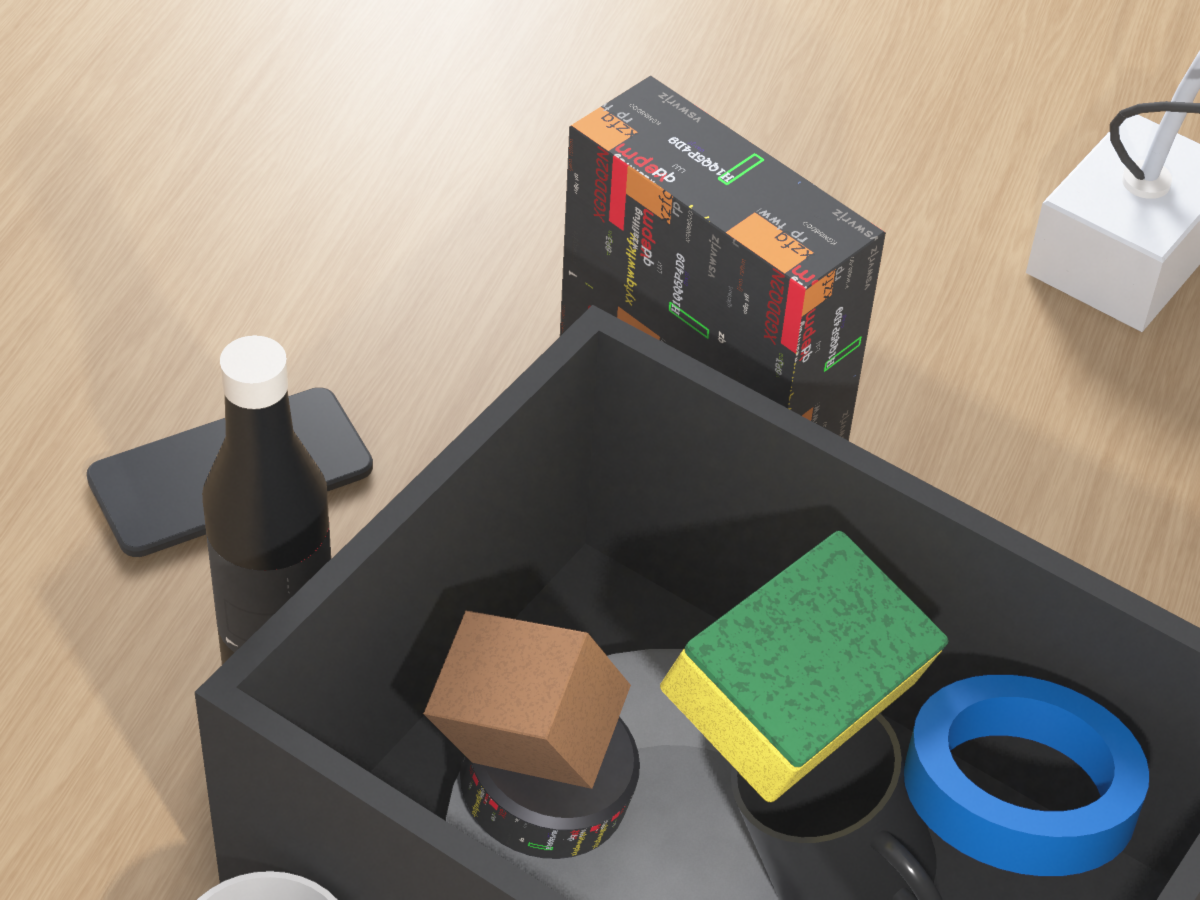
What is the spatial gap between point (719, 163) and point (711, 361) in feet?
0.350

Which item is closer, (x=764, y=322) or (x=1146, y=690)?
(x=1146, y=690)

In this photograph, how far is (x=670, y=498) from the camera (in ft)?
4.218

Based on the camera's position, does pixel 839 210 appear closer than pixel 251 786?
No

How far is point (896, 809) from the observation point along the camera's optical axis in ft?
3.700

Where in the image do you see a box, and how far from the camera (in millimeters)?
(718, 252), 1258 millimeters

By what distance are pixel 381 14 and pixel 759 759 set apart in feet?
2.442

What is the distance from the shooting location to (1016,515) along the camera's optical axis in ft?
4.560

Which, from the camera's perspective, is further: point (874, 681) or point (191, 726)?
point (191, 726)

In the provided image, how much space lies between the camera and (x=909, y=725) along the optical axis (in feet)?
4.210

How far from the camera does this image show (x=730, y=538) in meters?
1.276

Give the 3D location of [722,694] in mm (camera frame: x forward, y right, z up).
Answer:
(1089, 54, -108)

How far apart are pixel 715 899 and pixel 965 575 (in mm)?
200

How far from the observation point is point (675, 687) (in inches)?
43.65

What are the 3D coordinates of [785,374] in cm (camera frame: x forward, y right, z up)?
(127.2, 9.5, 3.9)

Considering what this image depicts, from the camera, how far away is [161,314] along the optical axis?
1465 mm

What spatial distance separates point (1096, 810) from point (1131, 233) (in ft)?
1.558

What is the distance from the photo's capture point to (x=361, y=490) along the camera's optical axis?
1.381m
